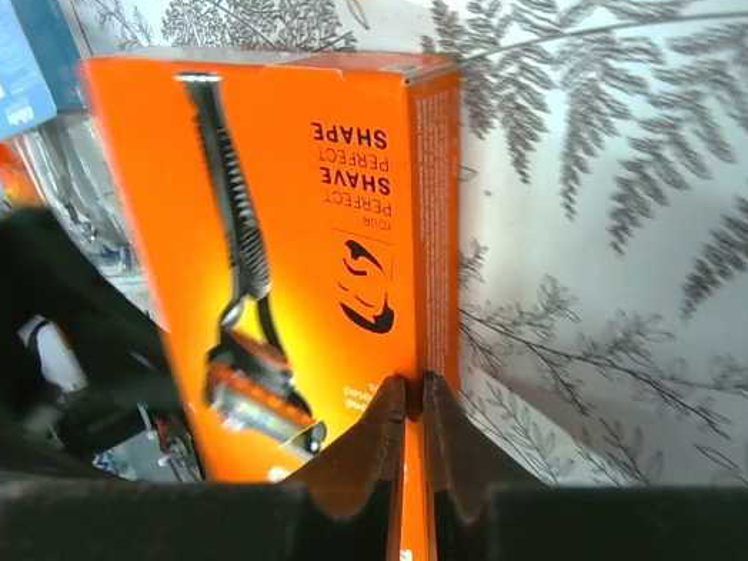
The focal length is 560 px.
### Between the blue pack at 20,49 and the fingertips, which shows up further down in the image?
The fingertips are further down in the image.

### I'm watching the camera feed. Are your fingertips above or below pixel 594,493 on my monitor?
The fingertips appear above pixel 594,493 in the photo.

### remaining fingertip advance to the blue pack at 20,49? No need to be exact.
The along-axis distance from the fingertips to the blue pack at 20,49 works out to 0.20 meters.

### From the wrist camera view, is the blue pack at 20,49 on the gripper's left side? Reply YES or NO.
YES

